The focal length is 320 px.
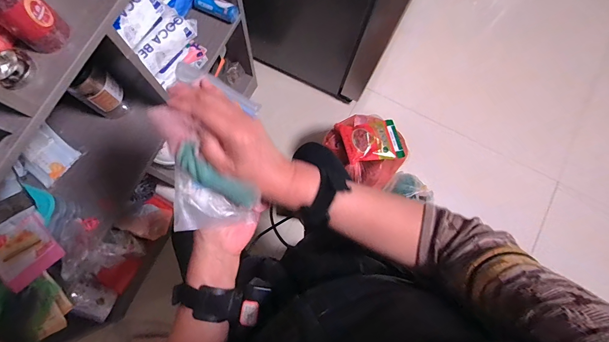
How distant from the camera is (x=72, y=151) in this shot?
70.2cm

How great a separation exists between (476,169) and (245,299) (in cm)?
125.7

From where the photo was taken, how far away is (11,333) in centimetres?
61.0

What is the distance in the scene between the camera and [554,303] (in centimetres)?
24.1

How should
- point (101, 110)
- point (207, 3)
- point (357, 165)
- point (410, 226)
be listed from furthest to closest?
point (357, 165) > point (207, 3) > point (101, 110) > point (410, 226)

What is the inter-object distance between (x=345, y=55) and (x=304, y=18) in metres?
0.182

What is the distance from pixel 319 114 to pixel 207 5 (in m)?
0.619

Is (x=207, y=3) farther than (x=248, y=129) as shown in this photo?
Yes

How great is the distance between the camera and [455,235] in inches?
13.24

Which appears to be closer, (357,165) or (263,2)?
(357,165)

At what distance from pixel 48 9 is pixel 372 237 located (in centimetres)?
48.8

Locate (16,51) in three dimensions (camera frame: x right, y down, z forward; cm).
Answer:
(-38.3, -15.9, 40.1)

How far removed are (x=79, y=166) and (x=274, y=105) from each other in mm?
751

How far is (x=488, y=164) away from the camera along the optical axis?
130.2 centimetres

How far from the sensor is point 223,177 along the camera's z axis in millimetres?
308

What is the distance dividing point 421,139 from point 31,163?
4.389 ft

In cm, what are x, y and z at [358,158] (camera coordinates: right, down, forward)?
(15.2, -3.5, 91.6)

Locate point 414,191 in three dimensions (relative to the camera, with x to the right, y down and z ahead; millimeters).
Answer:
(351, 65, 1041)

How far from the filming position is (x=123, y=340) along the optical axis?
101.9 centimetres

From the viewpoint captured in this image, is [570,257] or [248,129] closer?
[248,129]

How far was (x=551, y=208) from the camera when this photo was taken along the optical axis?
4.204 ft

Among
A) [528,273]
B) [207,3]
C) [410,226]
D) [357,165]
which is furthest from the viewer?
[357,165]

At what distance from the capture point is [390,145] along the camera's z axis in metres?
0.941
